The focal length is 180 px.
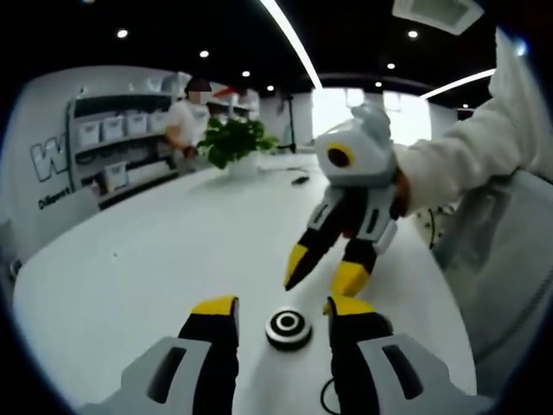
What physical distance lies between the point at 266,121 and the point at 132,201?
4.971m

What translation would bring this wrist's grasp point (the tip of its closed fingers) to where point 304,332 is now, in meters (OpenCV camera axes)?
(0.017, 0.045, 0.018)

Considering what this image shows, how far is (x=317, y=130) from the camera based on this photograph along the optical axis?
4.822 meters

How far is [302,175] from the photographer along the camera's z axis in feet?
2.619

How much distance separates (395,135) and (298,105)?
2.936 m

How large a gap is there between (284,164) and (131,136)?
5.704ft

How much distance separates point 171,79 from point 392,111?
5.283 m

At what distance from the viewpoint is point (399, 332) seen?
126mm

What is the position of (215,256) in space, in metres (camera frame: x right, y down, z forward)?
(-0.104, 0.070, 0.278)

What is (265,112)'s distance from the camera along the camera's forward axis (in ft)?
15.766

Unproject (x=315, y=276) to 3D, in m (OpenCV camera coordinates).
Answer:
(0.046, 0.083, 0.227)

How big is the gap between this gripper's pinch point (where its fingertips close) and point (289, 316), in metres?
0.050

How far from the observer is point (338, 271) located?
144 millimetres

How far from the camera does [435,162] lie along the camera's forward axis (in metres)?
0.175

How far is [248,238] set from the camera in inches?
12.91

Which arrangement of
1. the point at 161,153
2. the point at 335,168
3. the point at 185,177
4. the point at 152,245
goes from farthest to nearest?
the point at 161,153
the point at 185,177
the point at 152,245
the point at 335,168

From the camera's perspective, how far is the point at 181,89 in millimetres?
1973

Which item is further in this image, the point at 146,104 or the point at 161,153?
the point at 161,153

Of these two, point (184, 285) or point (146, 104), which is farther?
point (146, 104)

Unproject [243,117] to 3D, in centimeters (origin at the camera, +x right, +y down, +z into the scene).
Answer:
(-87.2, -223.3, 384.1)

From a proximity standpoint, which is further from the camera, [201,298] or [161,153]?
[161,153]

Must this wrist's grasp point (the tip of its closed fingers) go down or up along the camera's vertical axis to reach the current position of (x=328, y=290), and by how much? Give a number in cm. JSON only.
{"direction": "down", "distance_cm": 3.5}

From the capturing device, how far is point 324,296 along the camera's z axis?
193mm

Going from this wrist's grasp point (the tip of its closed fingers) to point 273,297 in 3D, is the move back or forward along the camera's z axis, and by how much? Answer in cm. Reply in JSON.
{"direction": "forward", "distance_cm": 8.1}

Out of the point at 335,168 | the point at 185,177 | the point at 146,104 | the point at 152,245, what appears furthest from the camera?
the point at 146,104

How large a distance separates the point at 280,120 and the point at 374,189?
525.6 centimetres

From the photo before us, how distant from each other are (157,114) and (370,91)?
515.4 centimetres
